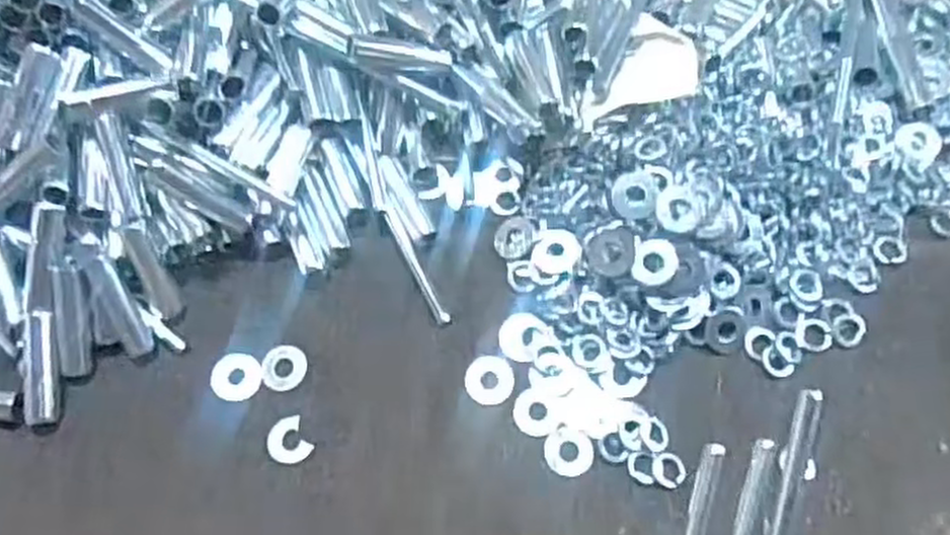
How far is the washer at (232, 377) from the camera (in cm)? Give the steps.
Endpoints: (209, 377), (262, 377)
True size ≈ 2.1 cm
Size in pixels = 262 - 209 = 53 px
Focal length ≈ 800 px
Distance = focal length × true size / size in pixels = 800 × 2.1 / 53 = 31.7 cm
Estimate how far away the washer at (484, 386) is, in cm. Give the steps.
Endpoints: (464, 380), (514, 380)
True size ≈ 2.0 cm
Size in pixels = 514 - 464 = 50 px
Distance = focal length × true size / size in pixels = 800 × 2.0 / 50 = 32.0 cm
